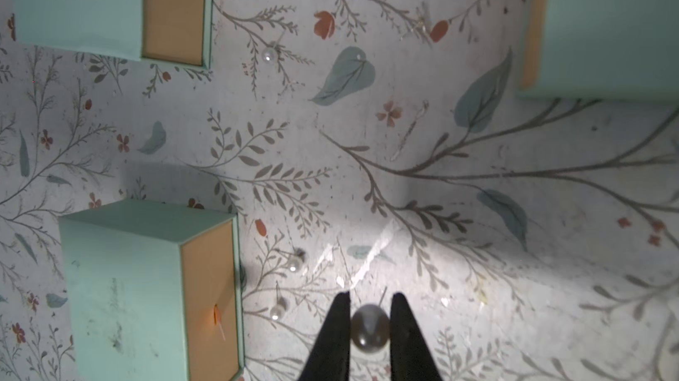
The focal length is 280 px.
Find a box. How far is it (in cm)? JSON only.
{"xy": [150, 266], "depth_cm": 13.2}
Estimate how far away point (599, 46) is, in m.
0.071
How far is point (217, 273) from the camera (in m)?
0.148
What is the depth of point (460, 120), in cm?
11.7
